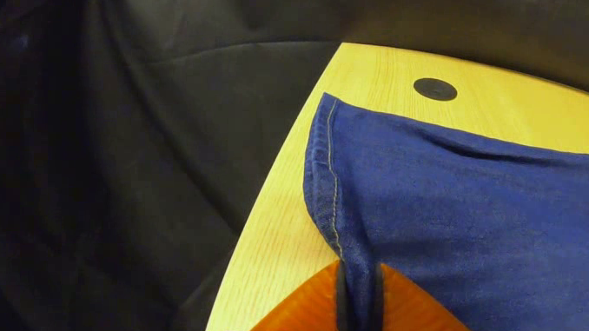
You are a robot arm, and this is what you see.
**Question:** Is it the jeans @ (x=498, y=231) or the surface at (x=469, y=49) that's farther from the camera?
**Answer:** The surface at (x=469, y=49).

**Question:** distance from the jeans @ (x=498, y=231) to the yellow table @ (x=281, y=231)?
**Answer:** 12.9 centimetres.

**Question:** Which is at less depth: the surface at (x=300, y=300) or the yellow table @ (x=281, y=231)?
**Answer:** The surface at (x=300, y=300).

**Question:** Quick one: depth of the surface at (x=504, y=48)?
**Answer:** 25.5 centimetres.

**Question:** Find the real distance, not the image one, between the surface at (x=300, y=300) and the surface at (x=469, y=49).
**Answer:** 36.8 centimetres.

**Question:** The surface at (x=475, y=201) — depth?
**Answer:** 14.6 centimetres.

**Question:** Of the surface at (x=576, y=234) and the surface at (x=493, y=36), which lies nearer to the camera?
**Answer:** The surface at (x=576, y=234).

**Question:** Length of the straight line joining the surface at (x=493, y=36) and the surface at (x=504, y=48)?
**Answer:** 2.9 centimetres.

